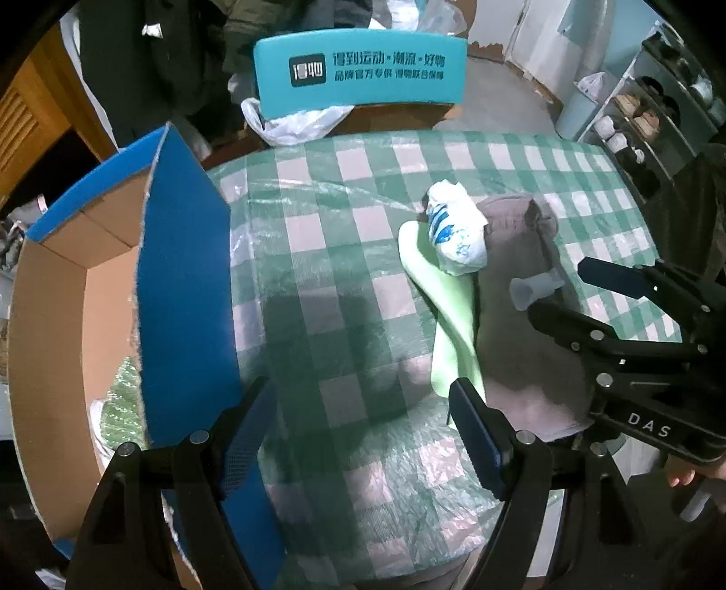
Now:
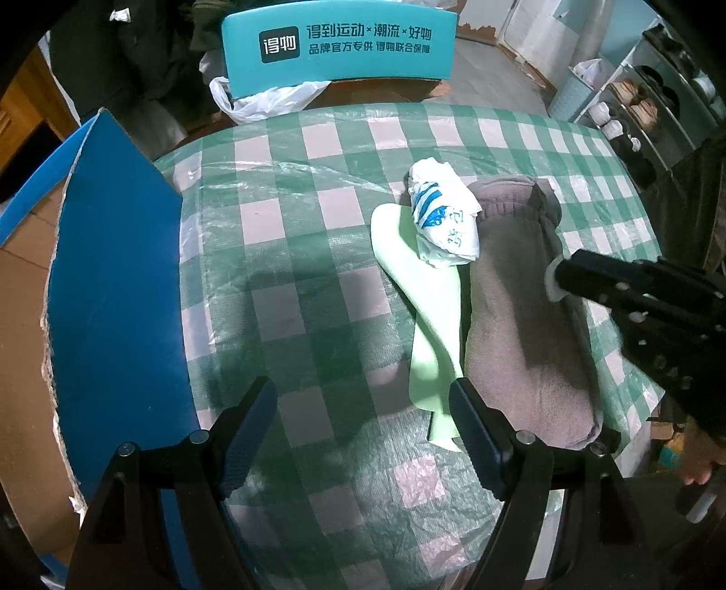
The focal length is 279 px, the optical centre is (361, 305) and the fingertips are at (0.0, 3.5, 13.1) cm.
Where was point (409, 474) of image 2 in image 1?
[433, 454]
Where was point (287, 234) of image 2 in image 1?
[327, 244]
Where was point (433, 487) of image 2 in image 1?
[453, 467]
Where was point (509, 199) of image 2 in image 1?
[510, 214]
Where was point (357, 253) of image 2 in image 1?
[387, 262]
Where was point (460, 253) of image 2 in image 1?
[468, 263]
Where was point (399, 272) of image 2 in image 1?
[423, 278]
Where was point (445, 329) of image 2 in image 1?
[462, 327]
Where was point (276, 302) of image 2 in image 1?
[319, 301]
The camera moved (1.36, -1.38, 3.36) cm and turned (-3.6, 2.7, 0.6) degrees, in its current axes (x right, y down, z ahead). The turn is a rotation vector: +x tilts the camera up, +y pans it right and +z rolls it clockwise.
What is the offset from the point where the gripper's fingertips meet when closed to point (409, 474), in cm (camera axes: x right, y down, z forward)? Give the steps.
Same point in image 1: (433, 454)
Lens distortion: too large to triangulate
Depth by eye ≈ 16.4 cm
Right of the camera ≈ 3.3 cm
Down from the camera ≈ 11.6 cm
From the fingertips = (right, down, depth) − fingertips = (3.3, 11.6, 16.4) − (0.0, 3.5, 13.1) = (3.3, 8.1, 3.3) cm
If I closed now, would that point be between the fingertips? no
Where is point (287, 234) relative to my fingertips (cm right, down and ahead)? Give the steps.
Same point in image 1: (327, 244)
Lens distortion: too large to triangulate
Depth by eye ≈ 18.9 cm
Right of the camera ≈ -5.3 cm
Down from the camera ≈ -5.1 cm
From the fingertips = (right, down, depth) − fingertips = (-5.3, -5.1, 18.9) − (0.0, 3.5, 13.1) = (-5.3, -8.6, 5.8) cm
If I closed now, would that point be between the fingertips? no
